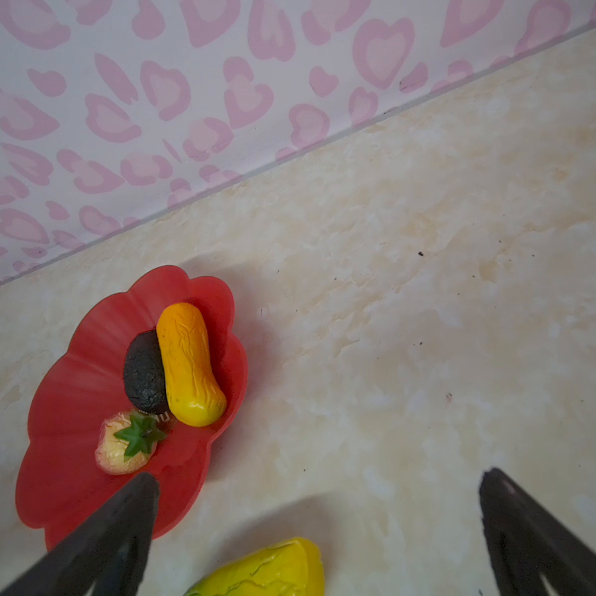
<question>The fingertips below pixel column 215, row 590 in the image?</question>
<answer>No.</answer>
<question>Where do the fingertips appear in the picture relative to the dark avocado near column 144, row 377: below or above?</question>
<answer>Below.</answer>
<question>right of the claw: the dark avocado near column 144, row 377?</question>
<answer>No.</answer>
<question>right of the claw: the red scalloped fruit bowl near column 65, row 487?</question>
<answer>No.</answer>
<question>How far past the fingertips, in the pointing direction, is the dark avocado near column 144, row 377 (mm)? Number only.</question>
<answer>189</answer>
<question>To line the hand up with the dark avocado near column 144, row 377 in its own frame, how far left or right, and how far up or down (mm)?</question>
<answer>157 to the left / 115 down</answer>
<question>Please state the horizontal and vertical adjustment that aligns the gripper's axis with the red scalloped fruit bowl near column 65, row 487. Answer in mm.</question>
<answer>232 to the left / 200 down</answer>
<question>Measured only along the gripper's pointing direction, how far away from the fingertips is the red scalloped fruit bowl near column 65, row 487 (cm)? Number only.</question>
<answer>14.5</answer>
